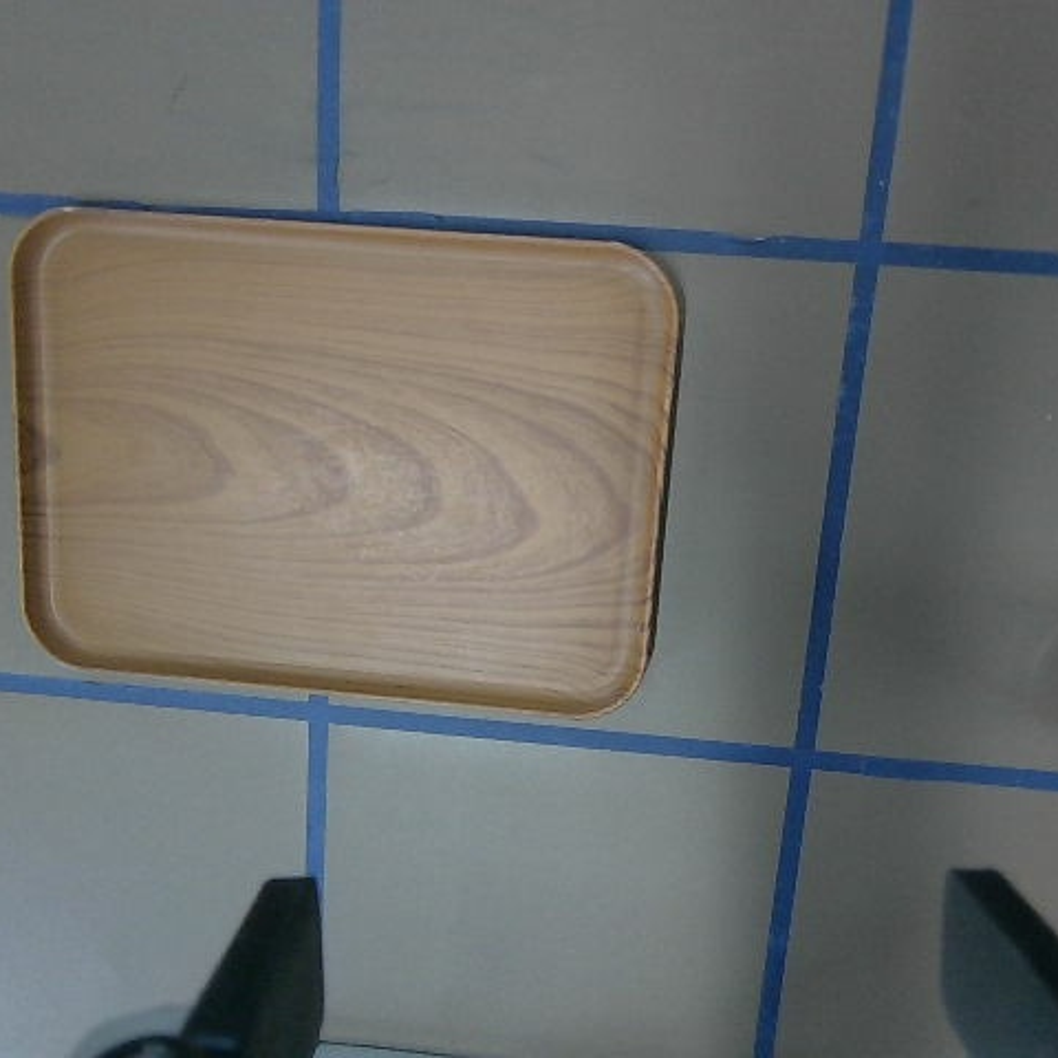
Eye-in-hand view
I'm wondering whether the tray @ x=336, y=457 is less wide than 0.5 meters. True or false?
true
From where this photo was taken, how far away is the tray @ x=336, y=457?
about 0.486 meters
